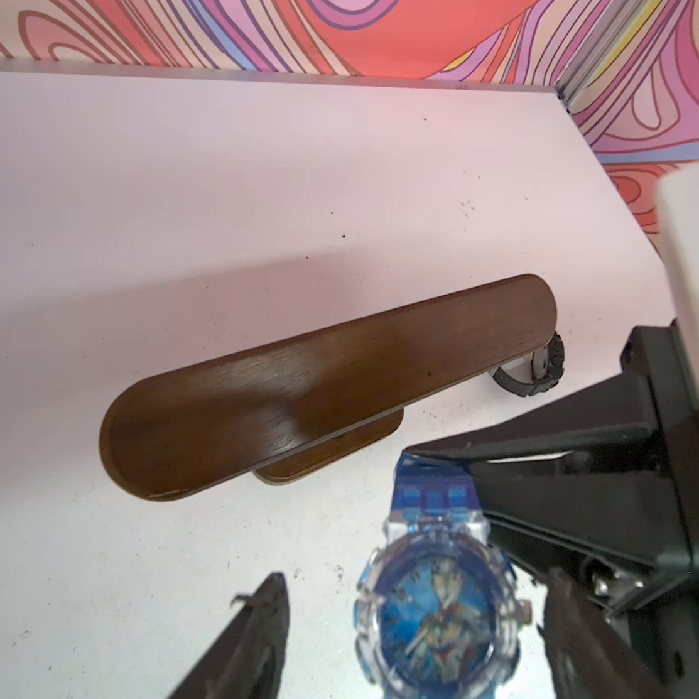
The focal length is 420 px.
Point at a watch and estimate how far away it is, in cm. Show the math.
Location: (438, 613)
Endpoints: (360, 577), (520, 626)
Size in pixels = √((520 - 360)² + (626 - 577)²) = 167 px
True size ≈ 3.7 cm
Depth = focal length · true size / size in pixels = 420 · 3.7 / 167 = 9.3 cm
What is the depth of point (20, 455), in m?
0.26
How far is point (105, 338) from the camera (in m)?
0.30
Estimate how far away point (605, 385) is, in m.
0.13
